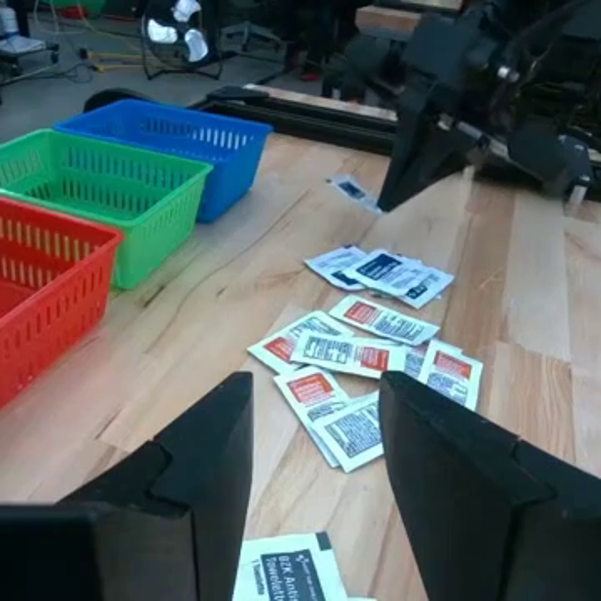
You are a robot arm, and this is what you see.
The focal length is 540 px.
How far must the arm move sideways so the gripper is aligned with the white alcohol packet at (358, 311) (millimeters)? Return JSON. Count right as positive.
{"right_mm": 46}

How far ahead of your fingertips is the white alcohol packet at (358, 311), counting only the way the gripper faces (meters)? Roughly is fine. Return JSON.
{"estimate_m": 0.23}

